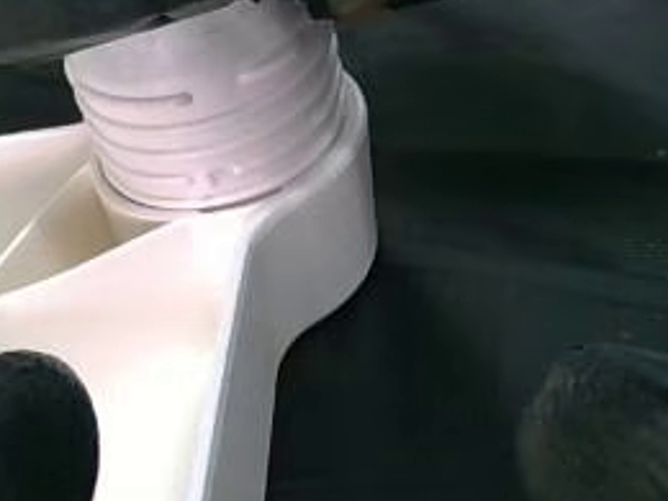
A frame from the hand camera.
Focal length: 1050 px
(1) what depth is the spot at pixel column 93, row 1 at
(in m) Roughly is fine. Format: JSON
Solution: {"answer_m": 0.15}
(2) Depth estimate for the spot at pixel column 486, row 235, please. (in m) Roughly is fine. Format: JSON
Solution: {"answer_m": 0.26}
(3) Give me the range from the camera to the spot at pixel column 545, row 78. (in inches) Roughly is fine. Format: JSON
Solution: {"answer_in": 12}
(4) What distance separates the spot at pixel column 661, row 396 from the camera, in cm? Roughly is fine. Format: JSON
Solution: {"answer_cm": 8}
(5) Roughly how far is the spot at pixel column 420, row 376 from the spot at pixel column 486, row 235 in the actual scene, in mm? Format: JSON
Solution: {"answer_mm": 46}
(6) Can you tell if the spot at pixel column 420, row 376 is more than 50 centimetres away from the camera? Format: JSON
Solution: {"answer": false}
